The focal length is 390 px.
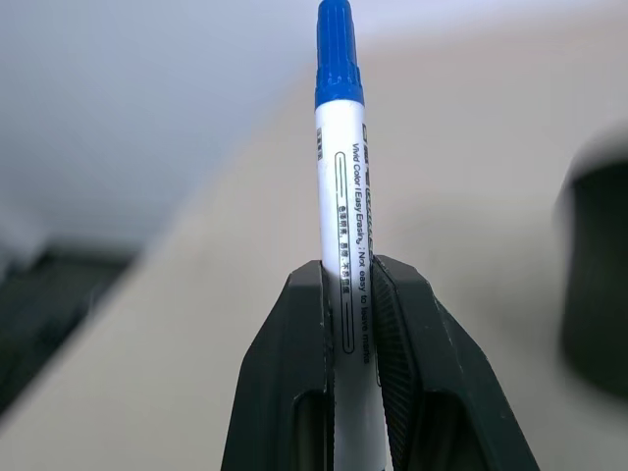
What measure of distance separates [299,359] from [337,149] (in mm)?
51

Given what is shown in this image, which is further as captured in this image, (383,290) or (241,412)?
(383,290)

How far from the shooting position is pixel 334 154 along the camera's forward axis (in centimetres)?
9.2

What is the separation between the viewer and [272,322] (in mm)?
72

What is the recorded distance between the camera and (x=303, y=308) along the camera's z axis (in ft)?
0.23

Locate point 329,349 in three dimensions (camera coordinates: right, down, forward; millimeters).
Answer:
(3, 19, 67)

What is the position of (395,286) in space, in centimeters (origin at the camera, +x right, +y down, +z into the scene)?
(1.6, 1.0, 7.6)

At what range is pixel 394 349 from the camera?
69mm

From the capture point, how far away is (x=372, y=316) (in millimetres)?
87

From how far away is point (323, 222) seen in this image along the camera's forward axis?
92 millimetres

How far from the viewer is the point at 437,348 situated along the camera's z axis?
0.203 feet

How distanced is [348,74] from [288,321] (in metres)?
0.06

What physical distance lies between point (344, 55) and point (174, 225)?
34.7 cm

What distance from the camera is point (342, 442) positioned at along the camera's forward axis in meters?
0.09

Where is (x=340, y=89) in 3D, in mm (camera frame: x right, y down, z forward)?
(6, -36, 94)

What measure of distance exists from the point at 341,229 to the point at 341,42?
0.05m

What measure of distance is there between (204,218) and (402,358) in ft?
1.18

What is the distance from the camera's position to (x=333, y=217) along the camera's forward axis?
91 millimetres
